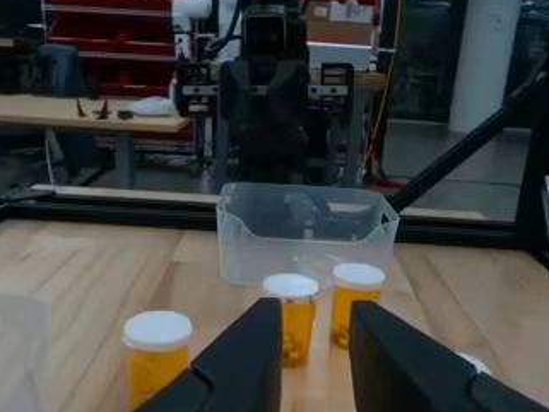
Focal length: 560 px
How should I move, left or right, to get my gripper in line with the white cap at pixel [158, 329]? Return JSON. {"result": "left"}
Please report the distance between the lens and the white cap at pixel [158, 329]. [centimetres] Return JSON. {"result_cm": 37.3}
